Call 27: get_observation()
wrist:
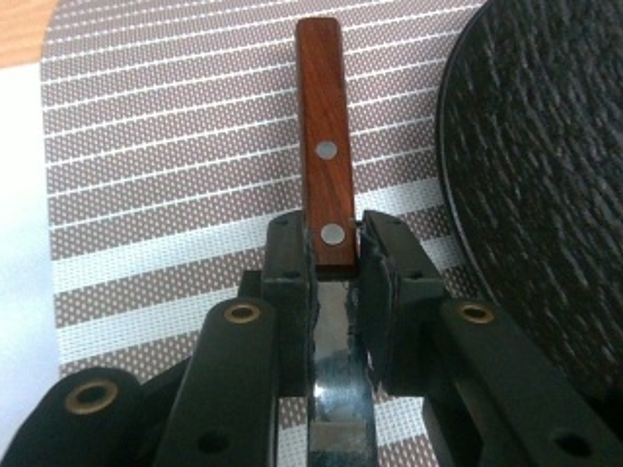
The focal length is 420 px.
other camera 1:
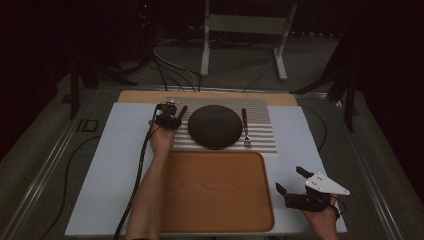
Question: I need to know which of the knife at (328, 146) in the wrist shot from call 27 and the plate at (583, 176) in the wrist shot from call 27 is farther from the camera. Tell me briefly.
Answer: The more distant is the plate.

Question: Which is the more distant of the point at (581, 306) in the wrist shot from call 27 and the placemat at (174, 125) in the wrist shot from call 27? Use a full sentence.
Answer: The placemat at (174, 125) in the wrist shot from call 27 is more distant.

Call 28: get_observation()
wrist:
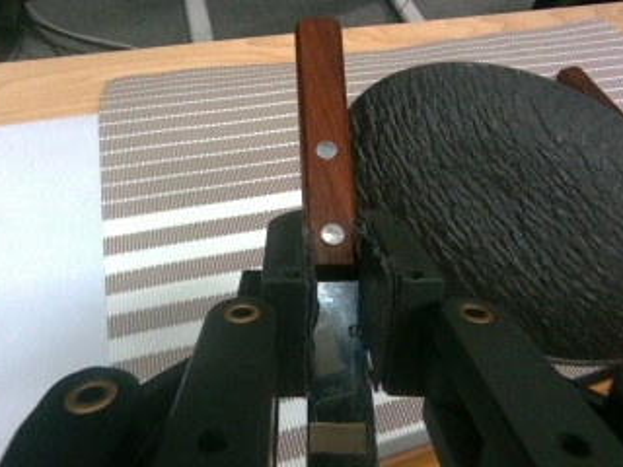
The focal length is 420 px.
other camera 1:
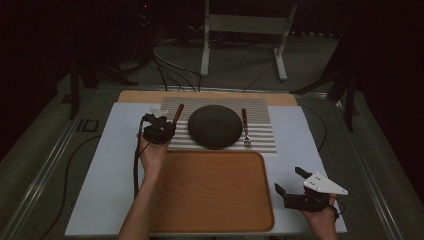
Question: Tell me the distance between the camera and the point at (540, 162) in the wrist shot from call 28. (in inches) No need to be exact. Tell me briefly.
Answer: Maybe 11 in.

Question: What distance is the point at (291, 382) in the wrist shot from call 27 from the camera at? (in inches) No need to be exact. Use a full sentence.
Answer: The point at (291, 382) in the wrist shot from call 27 sits about 3 in away.

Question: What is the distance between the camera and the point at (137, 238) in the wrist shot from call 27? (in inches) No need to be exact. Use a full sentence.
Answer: The camera is 6 in from the point at (137, 238) in the wrist shot from call 27.

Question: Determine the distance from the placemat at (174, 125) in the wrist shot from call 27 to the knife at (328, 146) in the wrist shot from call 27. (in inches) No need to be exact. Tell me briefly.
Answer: About 3 in.

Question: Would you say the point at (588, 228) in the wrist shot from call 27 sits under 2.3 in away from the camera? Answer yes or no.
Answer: No

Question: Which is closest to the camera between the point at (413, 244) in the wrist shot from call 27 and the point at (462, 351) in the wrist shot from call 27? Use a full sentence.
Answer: The point at (462, 351) in the wrist shot from call 27 is the nearer one.

